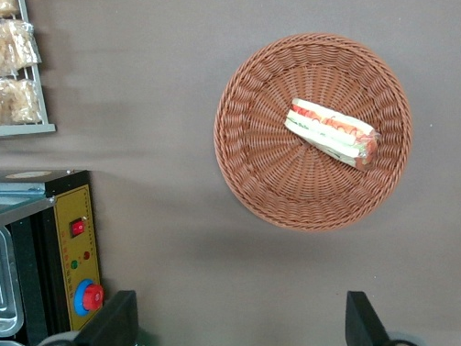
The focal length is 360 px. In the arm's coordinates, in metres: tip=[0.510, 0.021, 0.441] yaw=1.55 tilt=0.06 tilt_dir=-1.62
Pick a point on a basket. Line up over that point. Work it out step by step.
Basket: pixel (291, 184)
Spot straight below the gripper: (276, 172)
Offset right in the picture ~ 0.024 m
Offset up in the picture ~ -0.020 m
Picture right, in the arm's axes = (cos(yaw), sin(yaw)) = (cos(1.55), sin(1.55)) = (0.021, 1.000)
Picture up, in the arm's axes = (-sin(yaw), cos(yaw)) = (-1.000, 0.021)
Move = offset right * picture right + offset up * picture up = 0.024 * (0.021, 1.000) + (-0.020) * (-1.000, 0.021) = (0.021, 0.024) m
New position = tip + move = (0.510, 0.021) + (0.021, 0.024) = (0.531, 0.045) m
Distance to move = sqrt(0.021**2 + 0.024**2) = 0.032 m
Already lined up (within 0.02 m)? 0.032 >= 0.02, so no
